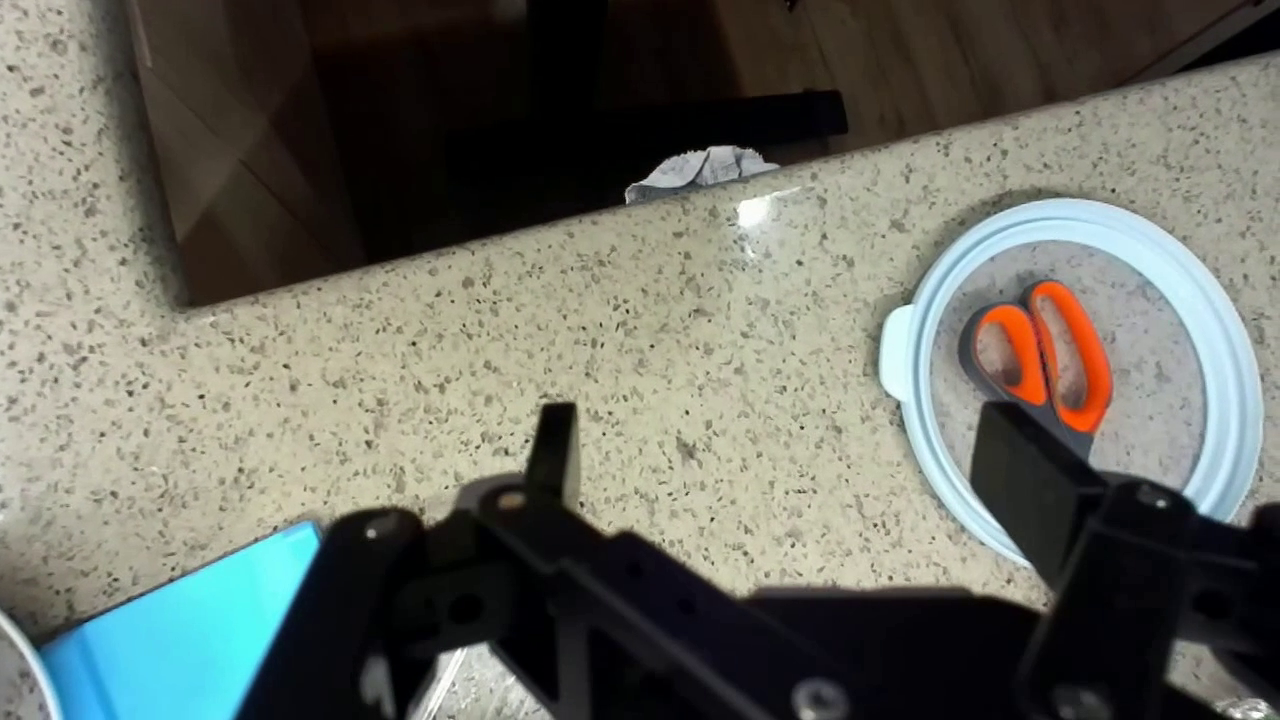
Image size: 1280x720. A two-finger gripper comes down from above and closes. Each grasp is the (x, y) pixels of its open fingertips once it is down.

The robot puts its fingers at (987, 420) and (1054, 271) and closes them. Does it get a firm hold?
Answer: Yes

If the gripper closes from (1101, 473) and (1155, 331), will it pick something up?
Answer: No

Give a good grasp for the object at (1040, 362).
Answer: [[1010, 429], [1062, 271]]

